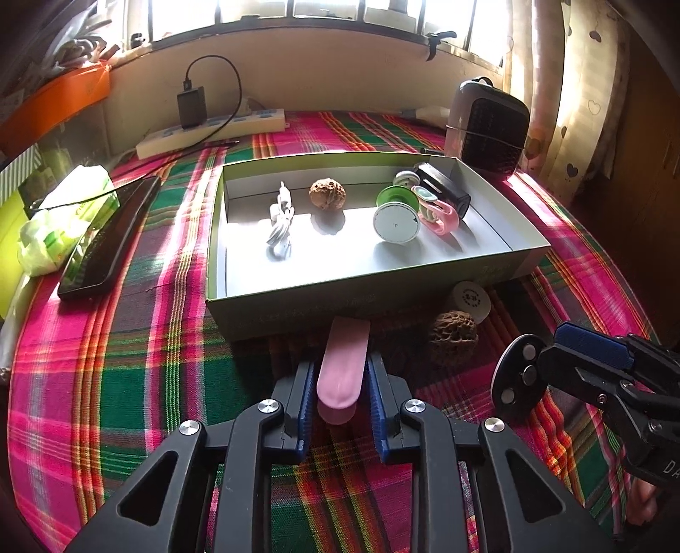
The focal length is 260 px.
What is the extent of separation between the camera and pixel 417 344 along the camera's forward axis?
5.55 inches

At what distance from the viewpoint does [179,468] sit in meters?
0.048

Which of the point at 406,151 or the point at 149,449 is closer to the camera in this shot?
the point at 149,449

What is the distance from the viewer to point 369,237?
7.53 inches

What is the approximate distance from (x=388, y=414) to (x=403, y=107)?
62.4 cm

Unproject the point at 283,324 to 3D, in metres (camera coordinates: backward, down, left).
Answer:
(-0.128, 0.018, 0.028)

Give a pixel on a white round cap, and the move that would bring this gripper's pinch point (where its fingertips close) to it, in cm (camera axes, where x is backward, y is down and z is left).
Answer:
(469, 295), offset (-1.1, -3.1, -7.7)

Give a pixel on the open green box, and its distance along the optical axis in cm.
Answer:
[298,310], 12.2 cm

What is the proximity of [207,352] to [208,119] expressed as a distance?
0.421m

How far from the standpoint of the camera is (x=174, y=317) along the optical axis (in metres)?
0.137

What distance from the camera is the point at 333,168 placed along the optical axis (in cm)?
22.1

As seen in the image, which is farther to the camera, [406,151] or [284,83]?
[284,83]

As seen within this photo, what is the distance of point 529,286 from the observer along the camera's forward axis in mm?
180

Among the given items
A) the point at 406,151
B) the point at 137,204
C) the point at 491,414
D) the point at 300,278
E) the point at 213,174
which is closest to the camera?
the point at 491,414

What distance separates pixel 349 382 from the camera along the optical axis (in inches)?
3.92

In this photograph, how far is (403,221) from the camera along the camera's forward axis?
173 mm

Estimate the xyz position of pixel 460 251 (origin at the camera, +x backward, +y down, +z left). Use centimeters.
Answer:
(-19.3, -3.0, -9.7)

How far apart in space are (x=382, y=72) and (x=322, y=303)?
1.827ft

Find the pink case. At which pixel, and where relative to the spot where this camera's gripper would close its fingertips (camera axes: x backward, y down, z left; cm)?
[344, 362], offset (2.5, -0.4, -0.2)

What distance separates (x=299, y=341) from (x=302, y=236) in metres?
0.083
